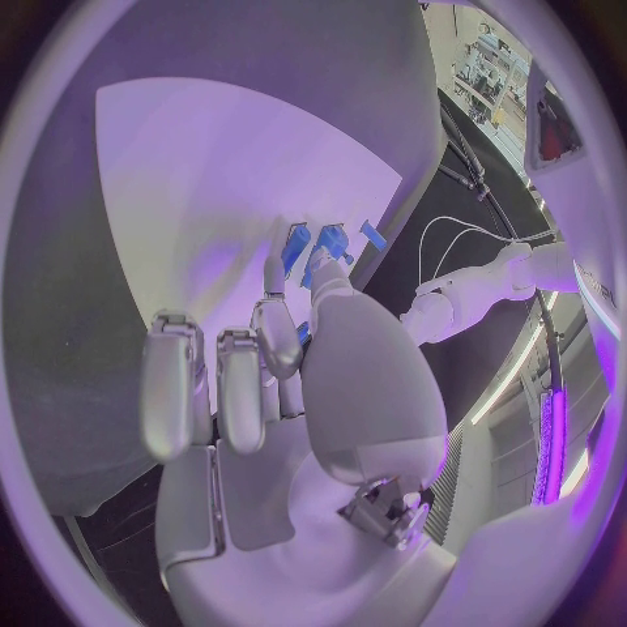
far object the spot at x=221, y=267 vs the spot at x=369, y=178 ... the spot at x=369, y=178
more distant: the spot at x=179, y=256 or the spot at x=396, y=208 ... the spot at x=396, y=208
the spot at x=316, y=203 ↔ the spot at x=221, y=267 distance ... 9.5 centimetres
depth order the spot at x=316, y=203 vs the spot at x=259, y=203 - farther ... the spot at x=316, y=203
the spot at x=346, y=137 distance to camera ... 12.0 centimetres
straight-line distance the spot at x=259, y=203 to the spot at x=369, y=178 ... 15.2 centimetres
